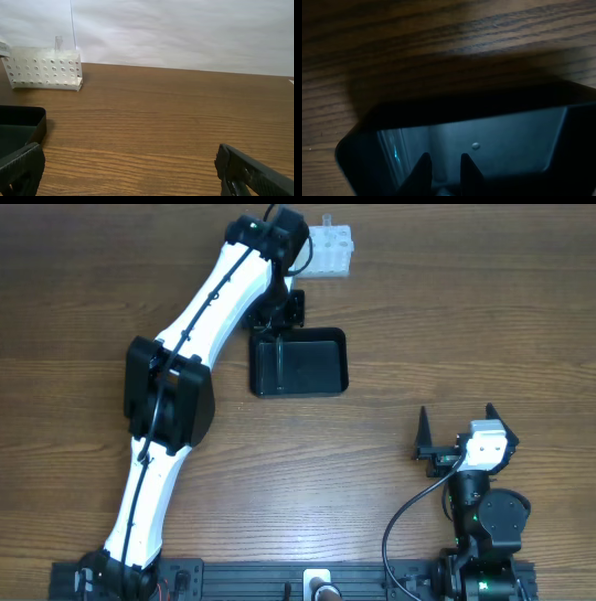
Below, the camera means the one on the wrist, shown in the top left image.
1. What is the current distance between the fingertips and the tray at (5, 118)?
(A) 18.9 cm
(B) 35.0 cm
B
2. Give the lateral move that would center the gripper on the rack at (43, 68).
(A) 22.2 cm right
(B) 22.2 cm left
B
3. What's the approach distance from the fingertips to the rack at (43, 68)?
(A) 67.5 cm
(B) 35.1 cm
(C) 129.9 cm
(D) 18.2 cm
B
